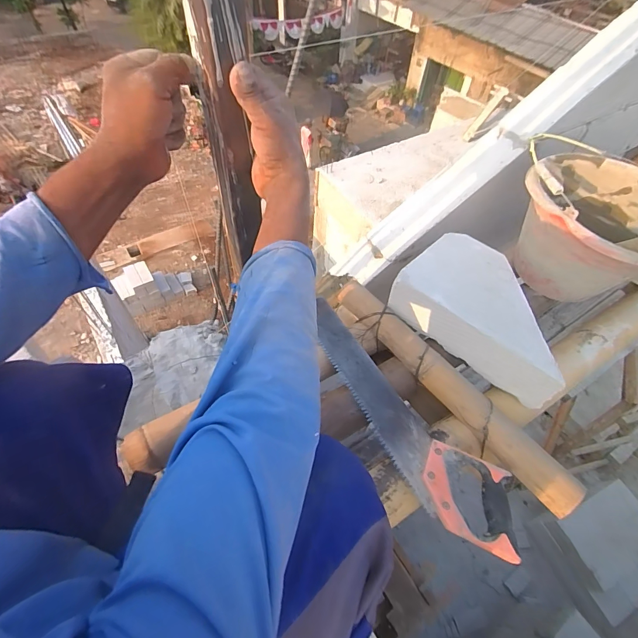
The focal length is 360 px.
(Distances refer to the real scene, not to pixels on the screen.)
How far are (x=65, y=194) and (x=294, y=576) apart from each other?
1.226 feet

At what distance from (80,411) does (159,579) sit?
27.7 centimetres

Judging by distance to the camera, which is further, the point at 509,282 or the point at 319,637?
the point at 509,282

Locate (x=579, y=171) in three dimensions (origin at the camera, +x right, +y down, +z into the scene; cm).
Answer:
(54.6, -30.9, 74.8)

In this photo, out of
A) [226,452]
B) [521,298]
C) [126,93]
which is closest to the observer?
[226,452]

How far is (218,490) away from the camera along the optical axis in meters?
0.201

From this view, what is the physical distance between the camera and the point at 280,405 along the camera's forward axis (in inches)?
10.01

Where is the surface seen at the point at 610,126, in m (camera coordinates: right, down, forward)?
(0.793, -0.524, 0.972)

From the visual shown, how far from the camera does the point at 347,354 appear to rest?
2.153 feet

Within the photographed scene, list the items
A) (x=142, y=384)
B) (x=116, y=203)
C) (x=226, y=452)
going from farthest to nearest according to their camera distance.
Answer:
1. (x=142, y=384)
2. (x=116, y=203)
3. (x=226, y=452)

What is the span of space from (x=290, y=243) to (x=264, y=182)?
89mm

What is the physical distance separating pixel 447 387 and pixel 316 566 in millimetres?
383

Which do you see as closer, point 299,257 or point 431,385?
point 299,257

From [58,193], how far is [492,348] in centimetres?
59.3

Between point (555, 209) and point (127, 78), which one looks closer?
point (127, 78)

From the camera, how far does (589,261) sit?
0.651 m

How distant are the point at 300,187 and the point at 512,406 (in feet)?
1.703

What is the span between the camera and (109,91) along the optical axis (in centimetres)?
30.1

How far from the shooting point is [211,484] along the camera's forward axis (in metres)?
0.205

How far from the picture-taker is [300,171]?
0.354m

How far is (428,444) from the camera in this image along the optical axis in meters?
0.562

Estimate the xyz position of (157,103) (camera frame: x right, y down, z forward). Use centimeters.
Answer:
(-13.5, -18.0, 30.6)

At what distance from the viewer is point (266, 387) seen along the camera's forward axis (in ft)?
0.855
